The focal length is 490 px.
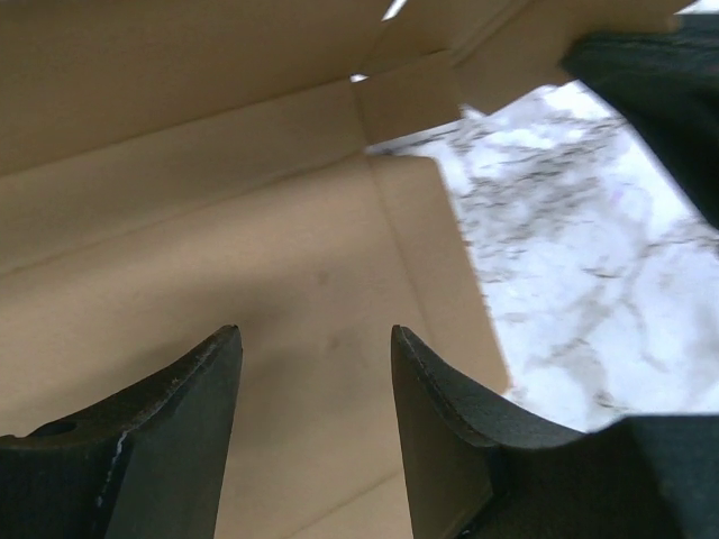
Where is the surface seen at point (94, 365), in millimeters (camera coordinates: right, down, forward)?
(-94, 34, 167)

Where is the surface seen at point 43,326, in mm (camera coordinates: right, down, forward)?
(-109, 20, 161)

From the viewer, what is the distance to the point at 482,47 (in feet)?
0.56

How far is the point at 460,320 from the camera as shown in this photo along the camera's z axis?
232 mm

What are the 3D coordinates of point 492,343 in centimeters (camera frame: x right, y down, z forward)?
(6.5, 3.6, 24.0)

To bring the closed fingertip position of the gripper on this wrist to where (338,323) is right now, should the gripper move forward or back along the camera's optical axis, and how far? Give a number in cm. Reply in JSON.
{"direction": "forward", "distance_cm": 5.5}

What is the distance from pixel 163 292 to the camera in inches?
6.90

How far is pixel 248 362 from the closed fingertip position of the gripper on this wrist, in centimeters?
5.2

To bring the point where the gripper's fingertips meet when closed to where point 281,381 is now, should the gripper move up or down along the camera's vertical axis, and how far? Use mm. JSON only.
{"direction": "down", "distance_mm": 24}

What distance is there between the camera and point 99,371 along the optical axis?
6.60 inches

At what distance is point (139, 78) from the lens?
122 mm

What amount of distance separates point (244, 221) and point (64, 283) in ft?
0.22

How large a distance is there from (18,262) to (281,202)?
0.306 ft

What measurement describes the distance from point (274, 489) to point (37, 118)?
0.15 metres

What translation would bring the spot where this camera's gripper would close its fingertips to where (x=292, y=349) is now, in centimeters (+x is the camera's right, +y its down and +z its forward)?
(-1.3, 1.2, 4.7)

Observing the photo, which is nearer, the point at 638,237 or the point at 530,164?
the point at 530,164

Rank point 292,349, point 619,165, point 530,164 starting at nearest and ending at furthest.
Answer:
point 292,349, point 530,164, point 619,165

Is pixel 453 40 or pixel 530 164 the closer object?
pixel 453 40

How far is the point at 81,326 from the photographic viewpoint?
166 millimetres

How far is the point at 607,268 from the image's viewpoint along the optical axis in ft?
0.91

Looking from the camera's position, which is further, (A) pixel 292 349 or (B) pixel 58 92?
(A) pixel 292 349

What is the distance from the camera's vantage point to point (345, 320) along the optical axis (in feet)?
0.67

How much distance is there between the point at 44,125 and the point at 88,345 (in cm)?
7.8

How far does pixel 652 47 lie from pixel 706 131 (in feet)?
0.10

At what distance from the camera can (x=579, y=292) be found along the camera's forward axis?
26.7 centimetres

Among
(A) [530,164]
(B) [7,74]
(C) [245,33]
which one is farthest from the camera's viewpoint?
(A) [530,164]

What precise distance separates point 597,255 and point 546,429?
0.744 feet
